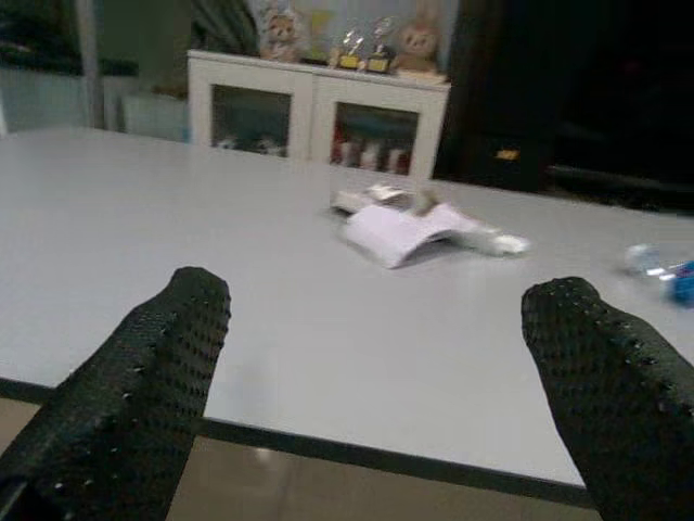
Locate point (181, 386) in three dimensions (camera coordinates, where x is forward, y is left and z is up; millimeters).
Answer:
(75, 29, -22)

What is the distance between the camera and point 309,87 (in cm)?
119.7

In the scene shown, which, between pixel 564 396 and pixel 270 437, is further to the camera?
pixel 270 437

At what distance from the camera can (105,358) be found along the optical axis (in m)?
0.066

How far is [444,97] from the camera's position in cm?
118.5

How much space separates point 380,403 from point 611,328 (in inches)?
8.20

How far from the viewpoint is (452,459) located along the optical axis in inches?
9.28

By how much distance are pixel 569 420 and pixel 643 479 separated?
0.060ft

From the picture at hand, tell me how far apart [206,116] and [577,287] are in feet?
4.296

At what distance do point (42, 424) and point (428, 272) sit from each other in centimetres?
41.1

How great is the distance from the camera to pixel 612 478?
7.1 cm

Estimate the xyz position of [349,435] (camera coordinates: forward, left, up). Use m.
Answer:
(0.241, 0.000, -0.099)

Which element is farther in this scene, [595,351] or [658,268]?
[658,268]

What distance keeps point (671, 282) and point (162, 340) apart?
0.546 m

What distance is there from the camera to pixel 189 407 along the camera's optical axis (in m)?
0.078

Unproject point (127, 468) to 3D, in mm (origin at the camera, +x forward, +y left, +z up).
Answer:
(61, 31, -29)

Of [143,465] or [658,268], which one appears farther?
[658,268]

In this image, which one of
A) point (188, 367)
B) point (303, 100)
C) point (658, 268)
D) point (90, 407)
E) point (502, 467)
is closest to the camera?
point (90, 407)

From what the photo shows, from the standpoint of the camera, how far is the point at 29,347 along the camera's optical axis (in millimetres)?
274

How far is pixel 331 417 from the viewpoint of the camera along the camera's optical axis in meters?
0.252

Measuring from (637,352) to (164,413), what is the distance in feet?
0.245

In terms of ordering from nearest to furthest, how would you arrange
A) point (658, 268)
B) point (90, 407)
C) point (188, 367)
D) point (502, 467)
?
point (90, 407)
point (188, 367)
point (502, 467)
point (658, 268)

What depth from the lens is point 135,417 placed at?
2.43 inches
